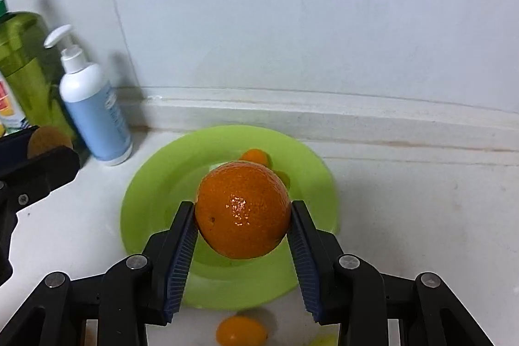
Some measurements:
How far should the jaws open to grab the large orange at [241, 209]?

Best guess: 3.6 centimeters.

Camera distance of the large orange at [241, 209]?

9.9 centimeters, roughly.

What's the camera's distance to the green plate at [218, 283]?

Maybe 21.9 centimeters.

